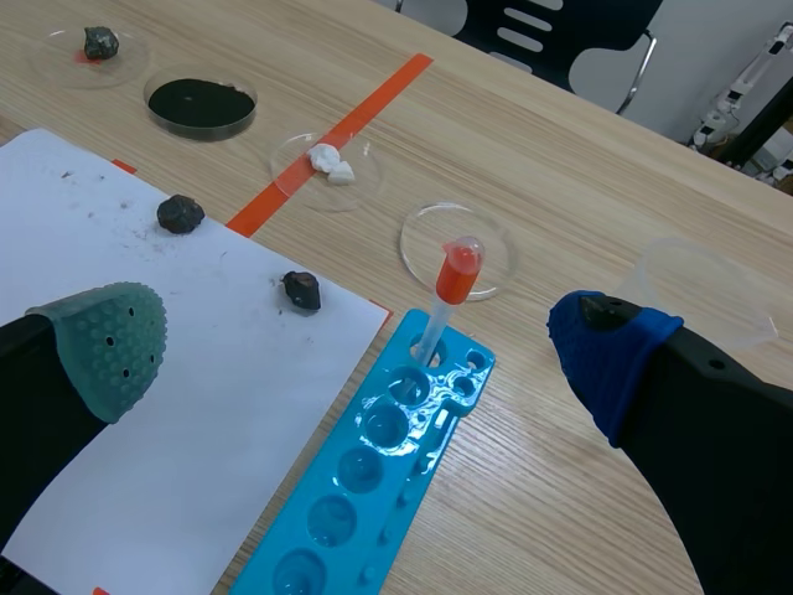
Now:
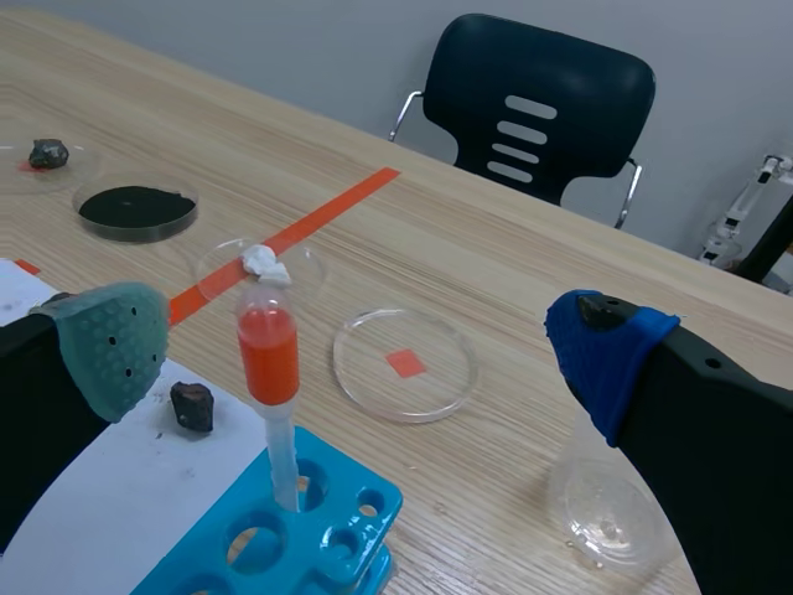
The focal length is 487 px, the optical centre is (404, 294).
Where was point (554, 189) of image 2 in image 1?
[564, 60]
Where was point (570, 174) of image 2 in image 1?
[583, 45]
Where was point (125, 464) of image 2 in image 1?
[261, 334]
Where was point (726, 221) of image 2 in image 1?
[729, 94]
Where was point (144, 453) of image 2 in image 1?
[272, 326]
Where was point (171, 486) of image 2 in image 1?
[299, 350]
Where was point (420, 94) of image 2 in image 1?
out of view
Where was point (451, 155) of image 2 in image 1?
[460, 19]
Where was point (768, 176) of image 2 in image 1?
[781, 46]
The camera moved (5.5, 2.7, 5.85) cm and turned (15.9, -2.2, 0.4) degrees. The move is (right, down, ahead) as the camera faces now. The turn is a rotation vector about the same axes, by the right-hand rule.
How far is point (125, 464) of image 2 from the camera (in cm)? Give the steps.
Match in image 1: (261, 334)
Lens distortion: small
Corrected for the turn = (261, 334) rotated by (-15.9, 2.2, -0.4) degrees = (273, 477)
Shift in x = 273 - 125 = 148 px
Pixels from centre = 273 - 404 = -131 px
Depth = (focal length × move right - pixels from centre × move ahead) / shift = (487 × 5.5 - (-131) × 5.85) / 148 = (2678.5 - (-766.35)) / 148 = 3444.85 / 148 = 23.3 cm
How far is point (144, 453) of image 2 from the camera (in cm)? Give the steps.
Match in image 1: (272, 326)
Lens distortion: small
Corrected for the turn = (272, 326) rotated by (-15.9, 2.2, -0.4) degrees = (286, 468)
Shift in x = 286 - 144 = 142 px
Pixels from centre = 286 - 404 = -118 px
Depth = (focal length × move right - pixels from centre × move ahead) / shift = (487 × 5.5 - (-118) × 5.85) / 142 = (2678.5 - (-690.3)) / 142 = 3368.8 / 142 = 23.7 cm
